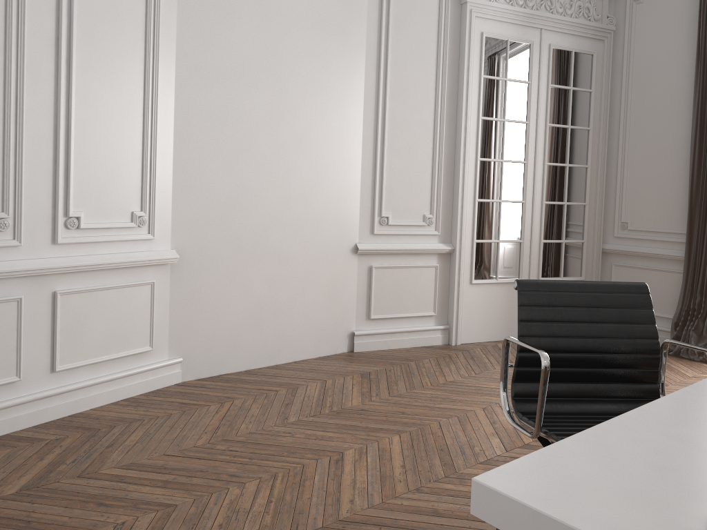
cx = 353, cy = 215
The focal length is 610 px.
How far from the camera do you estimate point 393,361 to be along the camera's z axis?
171 inches

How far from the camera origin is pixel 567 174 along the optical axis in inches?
209

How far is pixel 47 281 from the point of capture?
3.02 m

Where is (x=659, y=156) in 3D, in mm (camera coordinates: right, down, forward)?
(2616, -500, 5214)

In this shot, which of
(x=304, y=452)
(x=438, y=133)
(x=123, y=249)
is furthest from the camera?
(x=438, y=133)

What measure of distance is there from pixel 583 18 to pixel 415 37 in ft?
5.46

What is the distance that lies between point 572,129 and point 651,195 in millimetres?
883

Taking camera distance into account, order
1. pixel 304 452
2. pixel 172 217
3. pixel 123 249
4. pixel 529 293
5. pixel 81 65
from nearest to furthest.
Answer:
1. pixel 529 293
2. pixel 304 452
3. pixel 81 65
4. pixel 123 249
5. pixel 172 217

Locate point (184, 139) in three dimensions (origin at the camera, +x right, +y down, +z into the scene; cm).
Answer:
(-101, -46, 366)

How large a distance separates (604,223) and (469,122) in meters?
1.76

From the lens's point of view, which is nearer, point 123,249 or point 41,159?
point 41,159

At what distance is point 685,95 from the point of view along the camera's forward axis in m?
5.06

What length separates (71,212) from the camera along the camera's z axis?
3094 mm

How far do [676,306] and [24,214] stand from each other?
4.86 m

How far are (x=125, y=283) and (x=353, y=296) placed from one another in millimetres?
1763

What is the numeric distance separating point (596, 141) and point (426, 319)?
88.9 inches

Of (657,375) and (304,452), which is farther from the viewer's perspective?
(304,452)

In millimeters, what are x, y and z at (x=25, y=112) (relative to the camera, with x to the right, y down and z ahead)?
(-1554, -487, 2895)

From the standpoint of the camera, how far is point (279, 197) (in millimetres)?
4113

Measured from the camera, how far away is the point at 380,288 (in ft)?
15.3

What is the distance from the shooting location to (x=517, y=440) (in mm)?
3024

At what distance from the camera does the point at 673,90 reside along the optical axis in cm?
513

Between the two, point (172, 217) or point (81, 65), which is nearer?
point (81, 65)
